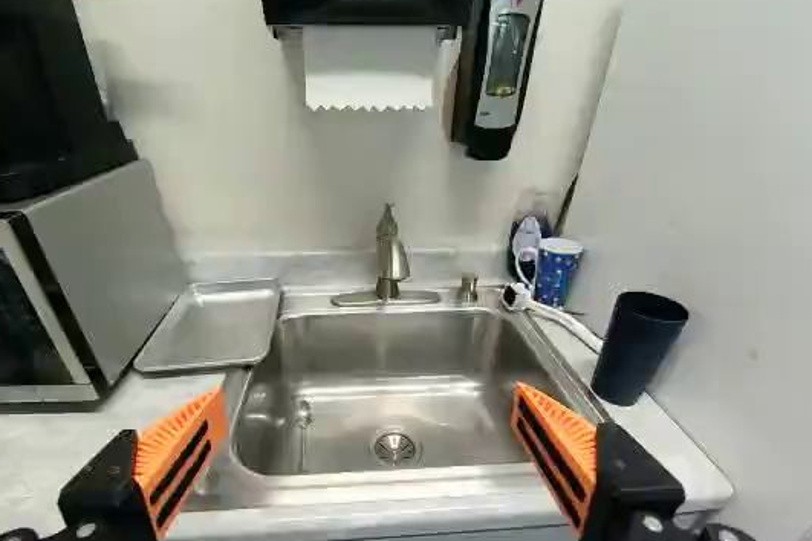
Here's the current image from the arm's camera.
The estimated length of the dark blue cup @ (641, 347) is 18.2cm.
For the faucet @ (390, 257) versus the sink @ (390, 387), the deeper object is the sink.
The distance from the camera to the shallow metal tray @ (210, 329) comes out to 76.6cm.
